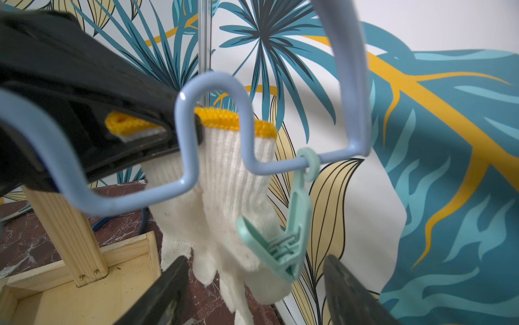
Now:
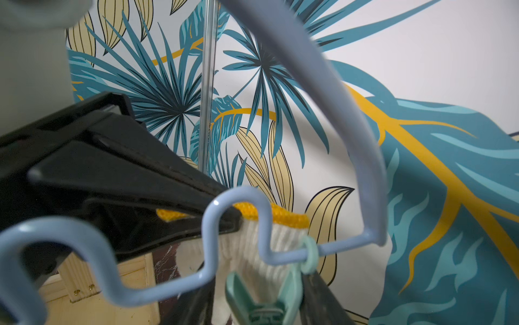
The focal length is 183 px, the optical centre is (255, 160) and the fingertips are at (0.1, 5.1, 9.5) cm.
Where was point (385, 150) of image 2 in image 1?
[399, 113]
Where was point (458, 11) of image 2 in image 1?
out of view
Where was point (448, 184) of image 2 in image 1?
[474, 142]
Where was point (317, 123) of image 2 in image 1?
[322, 92]
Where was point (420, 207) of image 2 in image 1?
[440, 172]
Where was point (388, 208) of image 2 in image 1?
[402, 176]
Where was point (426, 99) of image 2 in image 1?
[450, 48]
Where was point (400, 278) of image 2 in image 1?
[415, 250]
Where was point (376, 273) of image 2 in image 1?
[388, 246]
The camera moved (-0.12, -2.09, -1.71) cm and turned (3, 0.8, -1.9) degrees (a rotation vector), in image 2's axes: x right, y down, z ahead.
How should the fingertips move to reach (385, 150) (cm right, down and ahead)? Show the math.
Match in image 1: (399, 113)
Lens distortion: small, but non-square pixels can throw off triangulation
Depth by eye ≈ 21.8 cm
Right of the camera = (x - centre x) × depth / focal length = (385 - 255) × 21.8 / 183 = 15.5 cm
Down from the camera = (y - centre y) × depth / focal length = (150 - 160) × 21.8 / 183 = -1.2 cm
Offset = (right, down, depth) - fingertips = (15.5, -1.2, 21.8) - (0.1, 5.1, 9.5) = (15.4, -6.3, 12.3) cm
Between the fingers? no
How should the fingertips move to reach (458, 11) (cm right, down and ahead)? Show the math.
Match in image 1: out of view, so can't triangulate
Depth by eye ≈ 16.4 cm
Right of the camera ≈ 18.3 cm
Down from the camera ≈ -12.4 cm
Offset = (right, down, depth) - fingertips = (18.3, -12.4, 16.4) - (0.1, 5.1, 9.5) = (18.2, -17.5, 6.9) cm
Between the fingers? no
